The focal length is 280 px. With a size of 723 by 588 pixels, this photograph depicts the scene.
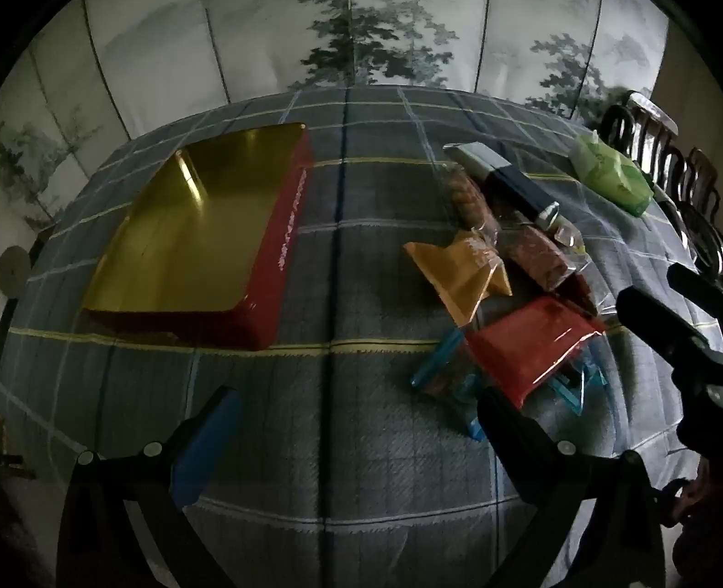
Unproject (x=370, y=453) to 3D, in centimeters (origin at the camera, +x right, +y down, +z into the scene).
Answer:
(0.5, 9.2, 14.5)

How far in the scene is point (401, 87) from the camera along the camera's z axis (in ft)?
1.587

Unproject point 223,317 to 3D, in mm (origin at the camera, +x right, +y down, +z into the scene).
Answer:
(-77, 12, 144)

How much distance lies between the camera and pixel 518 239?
0.680 ft

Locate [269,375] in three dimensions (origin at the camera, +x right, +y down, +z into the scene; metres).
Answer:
(-0.061, 0.053, 0.172)

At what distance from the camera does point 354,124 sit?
36.2 cm

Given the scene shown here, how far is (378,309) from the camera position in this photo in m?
0.196

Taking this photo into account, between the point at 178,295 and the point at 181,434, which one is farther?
the point at 178,295

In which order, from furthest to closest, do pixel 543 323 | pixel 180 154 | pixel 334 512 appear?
pixel 180 154
pixel 543 323
pixel 334 512

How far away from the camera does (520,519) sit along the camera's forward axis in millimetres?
114

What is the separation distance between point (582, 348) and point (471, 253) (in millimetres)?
113

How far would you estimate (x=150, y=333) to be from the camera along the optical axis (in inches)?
6.75

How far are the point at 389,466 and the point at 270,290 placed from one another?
0.431 feet

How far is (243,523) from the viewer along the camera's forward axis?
11.7 centimetres

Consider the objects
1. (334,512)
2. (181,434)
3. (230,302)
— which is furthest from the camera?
(230,302)

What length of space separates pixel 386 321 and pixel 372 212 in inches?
4.35

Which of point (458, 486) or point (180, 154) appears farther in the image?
point (180, 154)

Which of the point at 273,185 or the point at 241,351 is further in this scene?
the point at 273,185

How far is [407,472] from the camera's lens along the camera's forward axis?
0.138 meters

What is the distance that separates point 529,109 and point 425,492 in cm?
75.0

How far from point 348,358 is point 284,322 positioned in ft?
0.178

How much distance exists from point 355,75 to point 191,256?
3.165 ft

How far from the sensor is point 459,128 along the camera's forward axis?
34.5 cm
